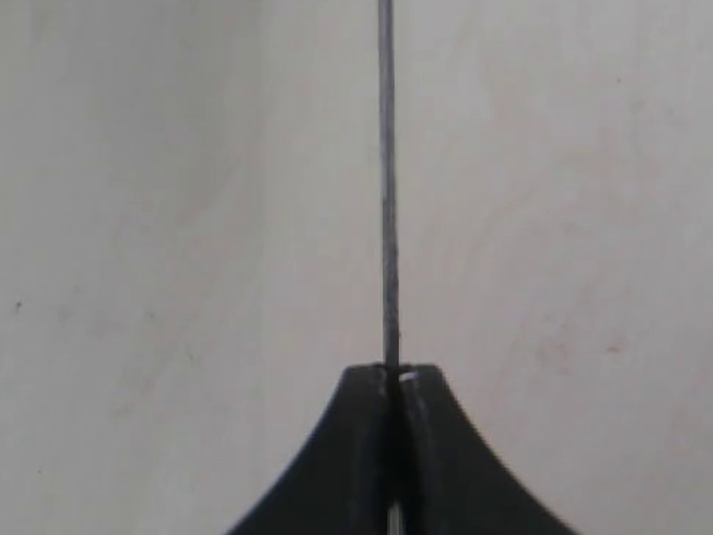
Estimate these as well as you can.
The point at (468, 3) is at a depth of 166 mm.
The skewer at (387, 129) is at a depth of 180 mm.
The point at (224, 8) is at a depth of 187 mm.
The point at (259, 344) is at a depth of 208 mm.
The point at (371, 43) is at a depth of 176 mm.
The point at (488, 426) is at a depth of 192 mm.
